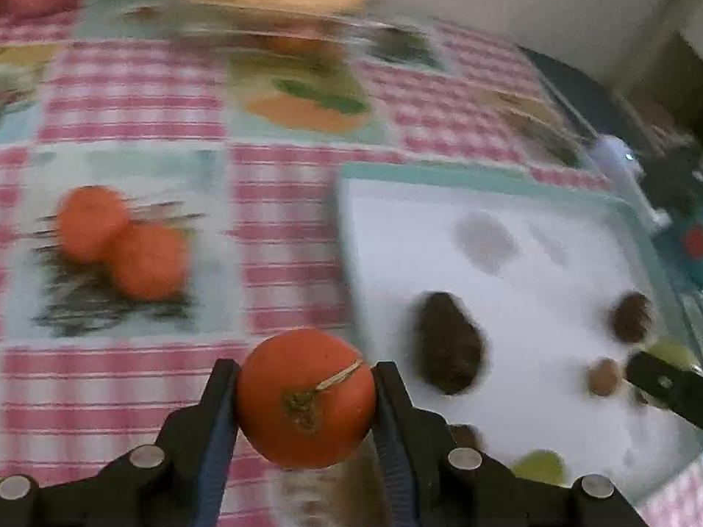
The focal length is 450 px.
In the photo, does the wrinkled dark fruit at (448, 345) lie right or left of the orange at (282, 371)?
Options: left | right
right
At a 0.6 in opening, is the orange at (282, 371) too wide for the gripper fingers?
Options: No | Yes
Yes
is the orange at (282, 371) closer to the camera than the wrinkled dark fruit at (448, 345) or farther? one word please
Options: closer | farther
closer
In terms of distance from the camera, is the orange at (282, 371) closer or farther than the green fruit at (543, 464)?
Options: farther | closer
closer
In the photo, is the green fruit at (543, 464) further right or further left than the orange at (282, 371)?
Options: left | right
right
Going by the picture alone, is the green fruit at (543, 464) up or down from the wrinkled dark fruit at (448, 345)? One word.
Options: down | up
down
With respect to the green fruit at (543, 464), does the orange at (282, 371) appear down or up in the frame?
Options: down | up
up
